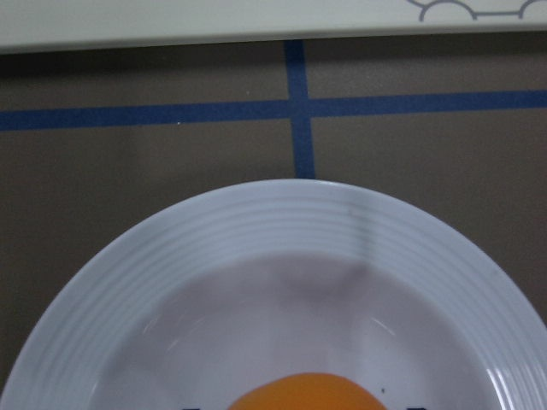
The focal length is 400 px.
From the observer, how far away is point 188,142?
0.192m

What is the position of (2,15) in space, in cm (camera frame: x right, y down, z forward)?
(-13.3, -9.4, 19.3)

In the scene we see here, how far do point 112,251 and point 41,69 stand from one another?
0.104m

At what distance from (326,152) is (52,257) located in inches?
5.44

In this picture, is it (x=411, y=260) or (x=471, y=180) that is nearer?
(x=411, y=260)

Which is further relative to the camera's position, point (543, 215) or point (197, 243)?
point (543, 215)

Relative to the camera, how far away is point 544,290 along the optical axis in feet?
0.633

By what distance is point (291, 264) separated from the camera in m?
0.170

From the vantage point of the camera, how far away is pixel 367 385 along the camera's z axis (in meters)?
0.178

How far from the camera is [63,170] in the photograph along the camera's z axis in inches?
7.40

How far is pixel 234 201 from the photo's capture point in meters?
0.163

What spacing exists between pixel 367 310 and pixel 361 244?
0.106ft

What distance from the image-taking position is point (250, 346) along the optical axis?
0.587 ft

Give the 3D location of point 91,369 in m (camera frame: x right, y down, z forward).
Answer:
(-0.072, 0.065, 0.157)

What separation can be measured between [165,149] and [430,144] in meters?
0.131

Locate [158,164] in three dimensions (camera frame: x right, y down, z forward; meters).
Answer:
(-0.055, -0.020, 0.190)

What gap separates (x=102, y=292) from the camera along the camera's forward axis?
0.518 ft

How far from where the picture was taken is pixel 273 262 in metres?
0.170

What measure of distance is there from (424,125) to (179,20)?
0.435ft

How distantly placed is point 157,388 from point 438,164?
16.7cm
